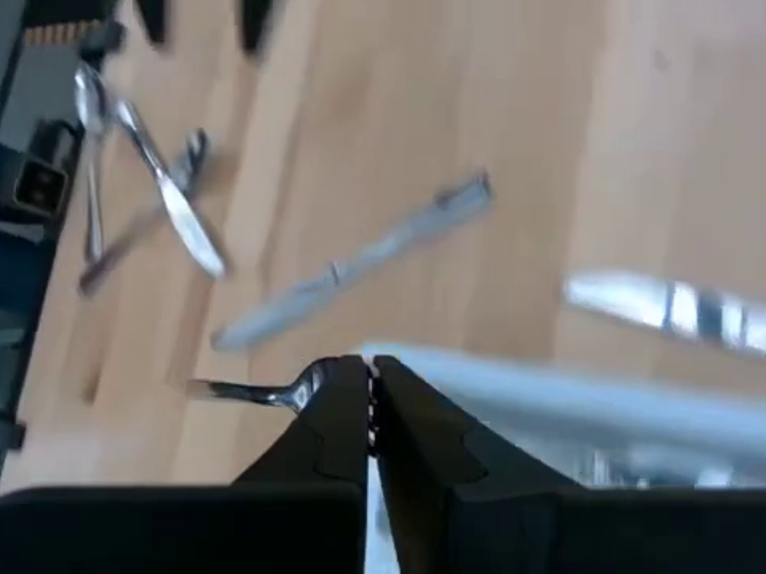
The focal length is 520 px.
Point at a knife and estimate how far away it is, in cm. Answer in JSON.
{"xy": [696, 313], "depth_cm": 25.5}
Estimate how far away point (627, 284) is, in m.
0.270
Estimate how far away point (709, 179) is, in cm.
26.4
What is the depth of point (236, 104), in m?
0.411
